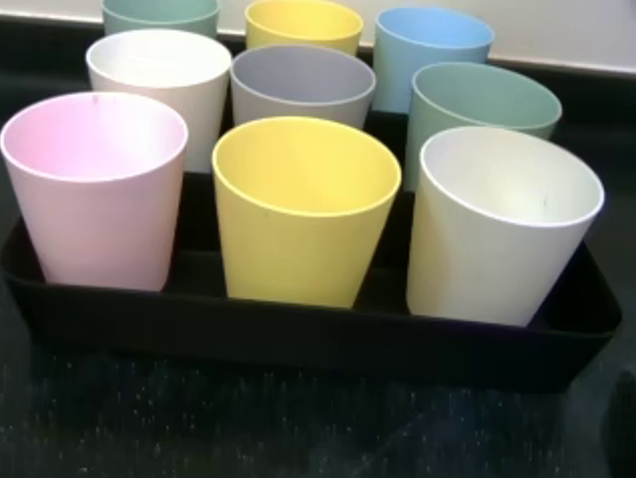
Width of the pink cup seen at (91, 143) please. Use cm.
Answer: Approx. 6 cm
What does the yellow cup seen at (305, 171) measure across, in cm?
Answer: Approx. 6 cm
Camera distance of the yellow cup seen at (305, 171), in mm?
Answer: Approx. 293 mm
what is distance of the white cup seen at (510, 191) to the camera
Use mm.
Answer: Approx. 296 mm
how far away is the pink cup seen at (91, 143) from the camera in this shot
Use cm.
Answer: Approx. 30 cm
